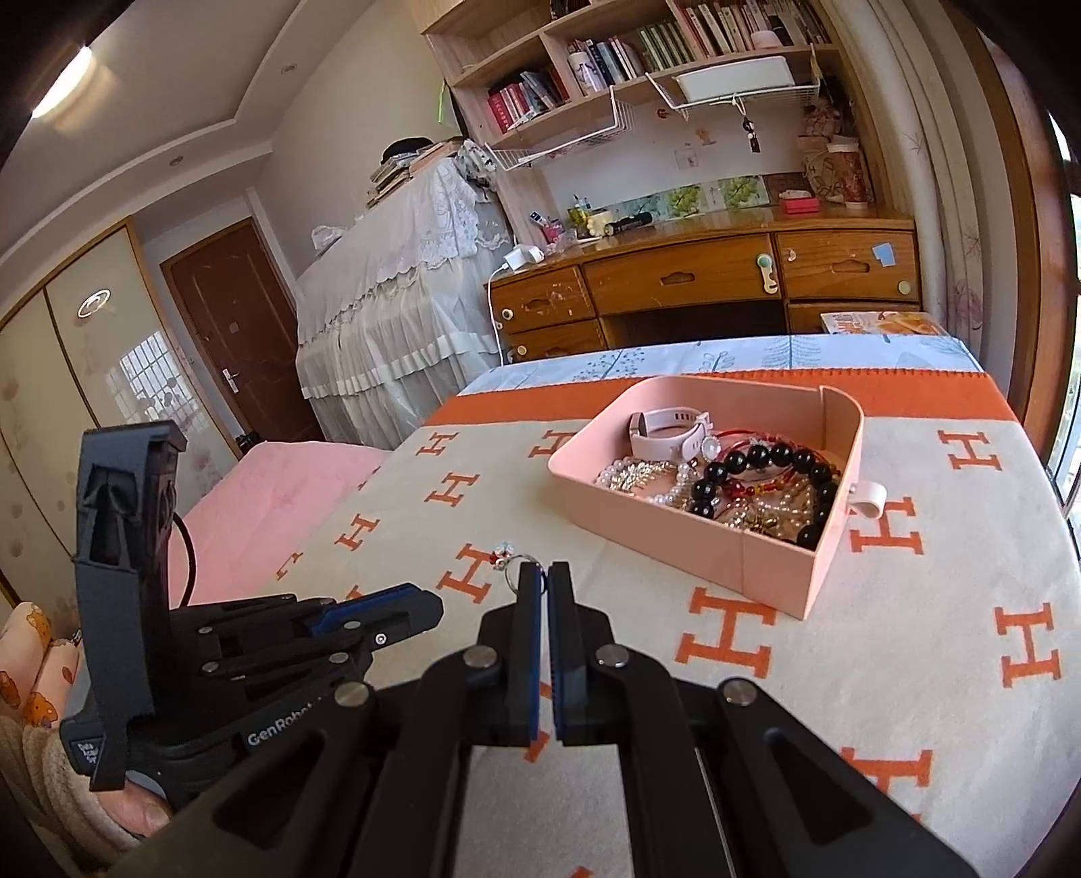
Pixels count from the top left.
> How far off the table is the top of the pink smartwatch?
about 34 mm
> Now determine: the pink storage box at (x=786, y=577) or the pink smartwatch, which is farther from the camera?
the pink smartwatch
